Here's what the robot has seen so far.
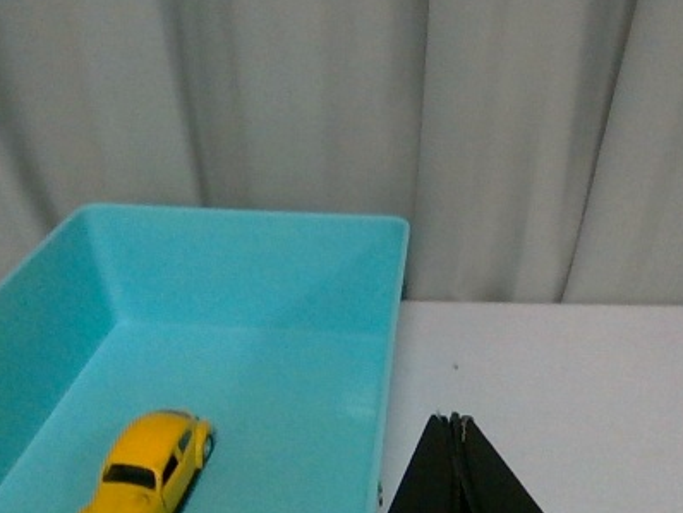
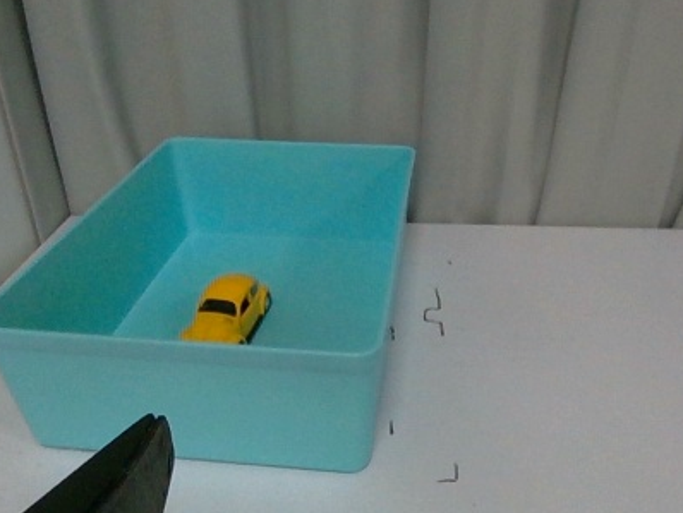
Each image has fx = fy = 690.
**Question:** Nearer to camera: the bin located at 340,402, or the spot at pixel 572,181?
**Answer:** The bin located at 340,402.

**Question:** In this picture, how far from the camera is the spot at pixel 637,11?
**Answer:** 550 millimetres.

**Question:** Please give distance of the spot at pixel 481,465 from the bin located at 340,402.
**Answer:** 113 millimetres.

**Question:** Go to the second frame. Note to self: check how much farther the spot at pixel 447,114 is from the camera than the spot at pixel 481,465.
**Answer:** 182 millimetres.

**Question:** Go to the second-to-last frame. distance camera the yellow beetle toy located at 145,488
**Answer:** 361 millimetres.

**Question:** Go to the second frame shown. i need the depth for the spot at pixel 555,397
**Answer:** 477 millimetres.

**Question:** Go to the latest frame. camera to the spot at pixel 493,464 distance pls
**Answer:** 424 millimetres.

